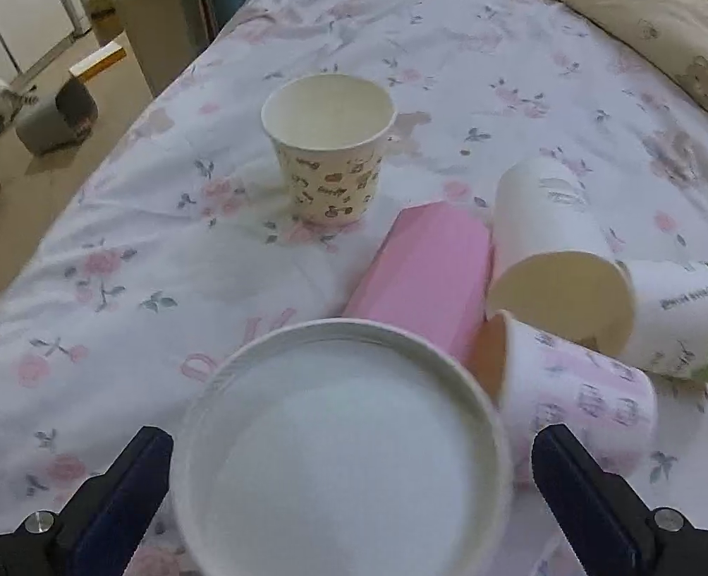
Can you estimate how far the surface at (x=96, y=139) is from the pink box at (x=427, y=274) (mm)? Digits only. Answer: 1408
Can you estimate how far the surface at (x=259, y=513) is from the surface at (x=421, y=390) (mm)? Digits only. Answer: 36
Can you estimate how far the surface at (x=468, y=186) is from the surface at (x=80, y=223) (mm)? Digits only. Answer: 262
Can you estimate how far the surface at (x=338, y=503) is from the surface at (x=150, y=129) (mm)? Digits only. Answer: 327
How far into the scene is the pink box at (x=427, y=274), counting from the camera (mm)? Digits only. Answer: 177
The surface at (x=80, y=223) — depth (mm)? Digits only. Answer: 250
